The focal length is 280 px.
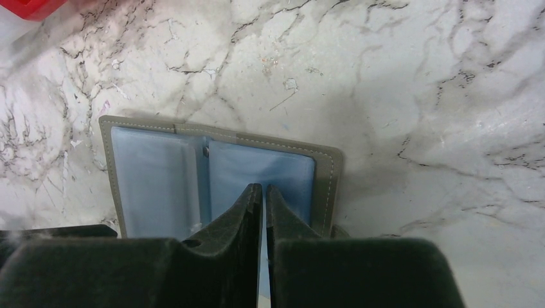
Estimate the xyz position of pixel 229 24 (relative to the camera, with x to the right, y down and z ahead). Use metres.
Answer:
(-0.023, -0.067, 0.141)

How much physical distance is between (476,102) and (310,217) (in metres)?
0.089

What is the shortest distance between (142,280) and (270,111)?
12.0cm

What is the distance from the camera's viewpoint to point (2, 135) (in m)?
0.303

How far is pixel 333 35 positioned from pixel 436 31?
3.9 centimetres

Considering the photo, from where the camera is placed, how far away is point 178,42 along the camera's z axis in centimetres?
15.8

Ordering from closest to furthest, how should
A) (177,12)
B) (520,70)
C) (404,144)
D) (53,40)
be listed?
(520,70) < (404,144) < (177,12) < (53,40)

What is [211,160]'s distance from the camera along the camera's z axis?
0.164 meters

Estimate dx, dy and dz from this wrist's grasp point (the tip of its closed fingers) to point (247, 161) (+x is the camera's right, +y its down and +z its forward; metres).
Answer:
(-0.010, -0.016, 0.003)

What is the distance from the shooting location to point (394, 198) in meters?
0.127

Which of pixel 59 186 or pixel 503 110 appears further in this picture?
pixel 59 186

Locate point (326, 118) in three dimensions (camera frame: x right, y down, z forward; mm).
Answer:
(25, -18, 132)

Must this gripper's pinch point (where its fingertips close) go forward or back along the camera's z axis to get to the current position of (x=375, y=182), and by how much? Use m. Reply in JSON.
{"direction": "back", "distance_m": 0.020}

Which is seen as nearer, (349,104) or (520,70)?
(520,70)

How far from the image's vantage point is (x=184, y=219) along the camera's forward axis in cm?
17.9

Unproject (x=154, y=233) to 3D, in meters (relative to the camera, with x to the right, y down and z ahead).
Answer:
(-0.083, 0.054, 0.193)

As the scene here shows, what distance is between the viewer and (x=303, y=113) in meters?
0.136

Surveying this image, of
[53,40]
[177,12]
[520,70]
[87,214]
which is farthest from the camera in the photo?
[87,214]

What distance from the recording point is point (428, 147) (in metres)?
0.115

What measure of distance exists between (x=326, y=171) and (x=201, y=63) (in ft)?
0.298

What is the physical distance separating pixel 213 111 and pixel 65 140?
174 mm

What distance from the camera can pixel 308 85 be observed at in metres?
0.131

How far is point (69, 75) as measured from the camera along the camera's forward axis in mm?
215

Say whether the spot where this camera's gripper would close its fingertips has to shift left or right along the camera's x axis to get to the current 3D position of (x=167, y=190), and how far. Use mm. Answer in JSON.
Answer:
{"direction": "left", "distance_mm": 62}

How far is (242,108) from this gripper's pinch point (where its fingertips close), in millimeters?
46

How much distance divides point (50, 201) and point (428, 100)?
1.186 ft

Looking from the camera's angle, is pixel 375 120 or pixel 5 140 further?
pixel 5 140
